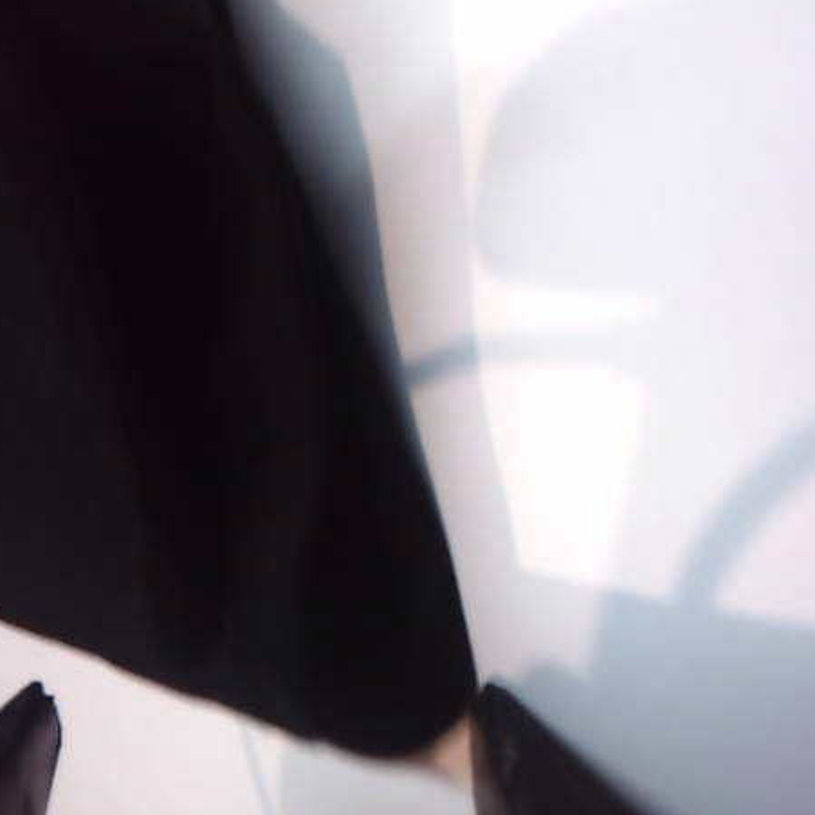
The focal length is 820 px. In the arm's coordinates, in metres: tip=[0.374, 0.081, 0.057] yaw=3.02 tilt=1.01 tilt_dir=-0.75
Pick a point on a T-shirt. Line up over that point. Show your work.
T-shirt: at (368, 677)
Where the gripper would land: (449, 664)
Error right in the picture ≈ -0.013 m
Error up in the picture ≈ -0.006 m
Picture right, in the arm's axes = (cos(yaw), sin(yaw)) = (cos(3.02), sin(3.02)) = (-0.993, 0.121)
Picture up, in the arm's axes = (-sin(yaw), cos(yaw)) = (-0.121, -0.993)
Move = error right × picture right + error up × picture up = -0.013 × (-0.993, 0.121) + (-0.006) × (-0.121, -0.993) = (0.014, 0.004) m
Target = tip + move = (0.374, 0.081) + (0.014, 0.004) = (0.388, 0.085) m
Length of the move = √(0.014² + 0.004²) = 0.015 m
Already lined up (within 0.02 m)? 0.015 < 0.02, so yes
